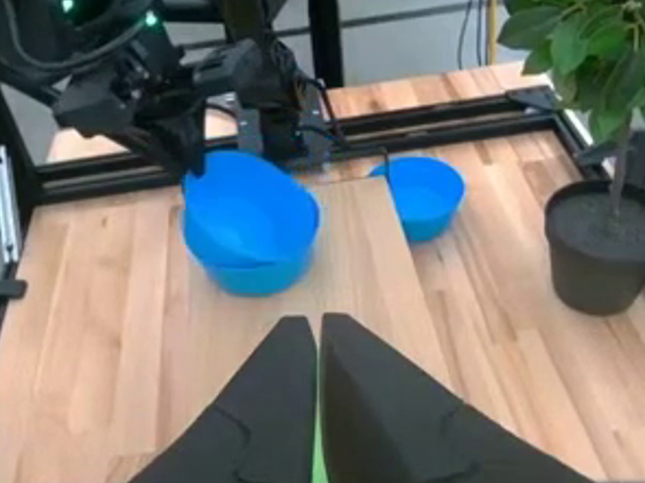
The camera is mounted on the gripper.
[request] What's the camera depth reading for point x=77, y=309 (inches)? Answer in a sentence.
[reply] I'd say 32.0 in.
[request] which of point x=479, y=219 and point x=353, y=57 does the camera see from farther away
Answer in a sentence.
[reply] Point x=353, y=57 is more distant.
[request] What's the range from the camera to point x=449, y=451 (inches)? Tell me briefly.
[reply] Close to 2.6 in.
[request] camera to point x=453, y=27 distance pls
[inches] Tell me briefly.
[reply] 110.8 in.
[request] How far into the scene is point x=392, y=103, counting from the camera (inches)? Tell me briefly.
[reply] Roughly 41.9 in from the viewpoint.
